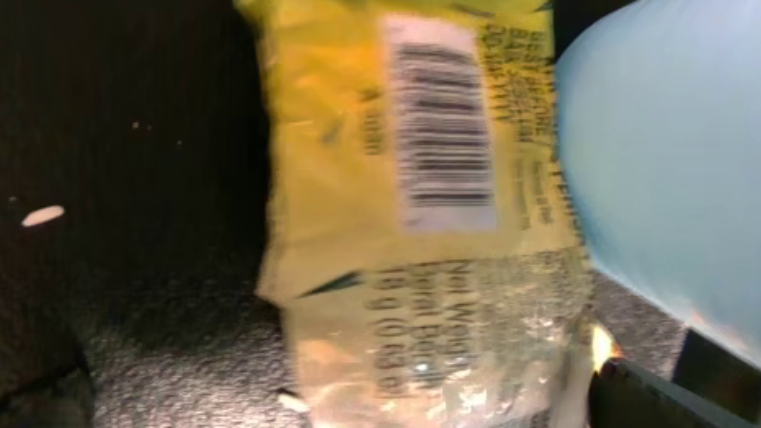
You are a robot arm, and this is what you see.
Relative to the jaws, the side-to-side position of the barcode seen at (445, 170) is 1.7 centimetres right.
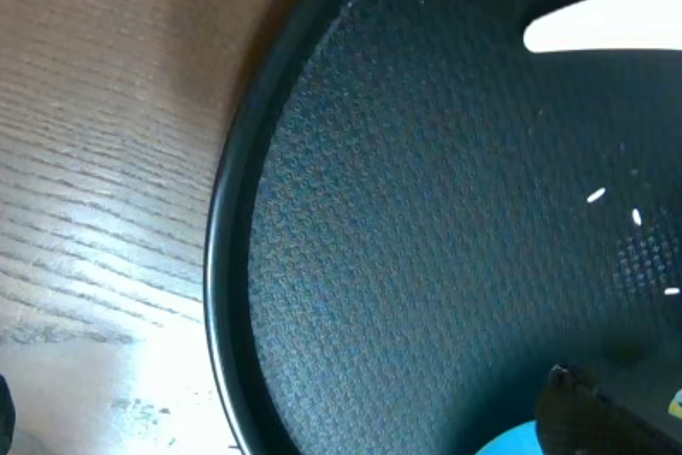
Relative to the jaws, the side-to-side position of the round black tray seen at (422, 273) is 5.9 centimetres right.
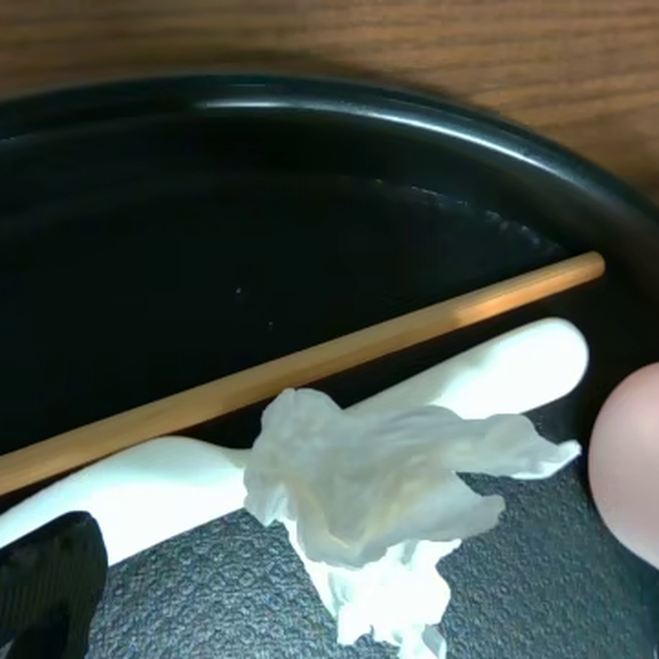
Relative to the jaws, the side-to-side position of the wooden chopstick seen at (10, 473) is 7.4 centimetres left.
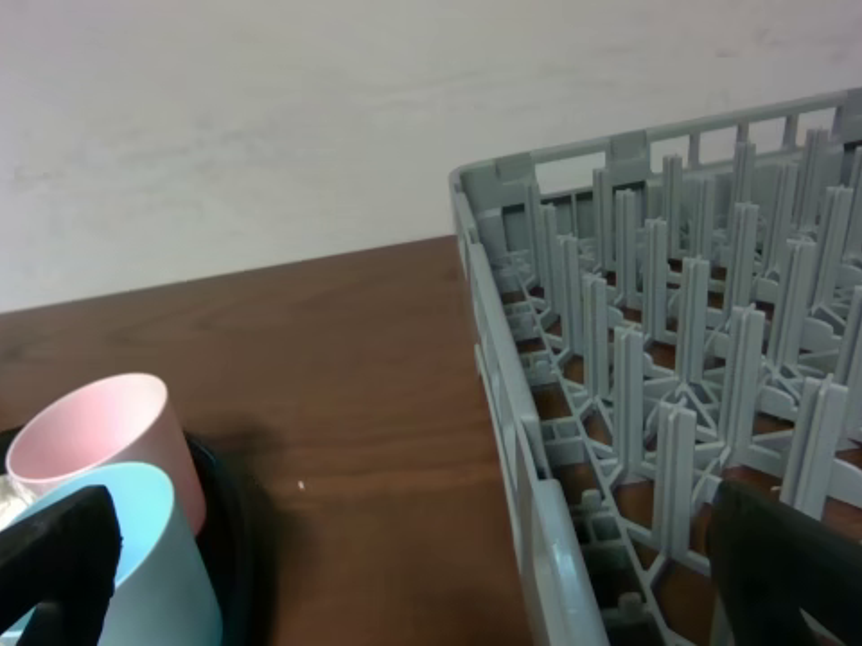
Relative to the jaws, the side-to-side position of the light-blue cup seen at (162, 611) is 9.1 centimetres left.
